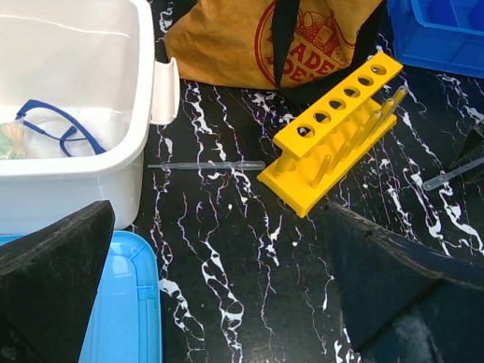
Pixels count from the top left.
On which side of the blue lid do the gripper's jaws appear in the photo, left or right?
right
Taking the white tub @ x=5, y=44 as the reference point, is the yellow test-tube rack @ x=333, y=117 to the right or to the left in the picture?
right
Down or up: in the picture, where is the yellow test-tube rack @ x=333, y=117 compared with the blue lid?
up
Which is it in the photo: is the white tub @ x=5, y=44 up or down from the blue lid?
up
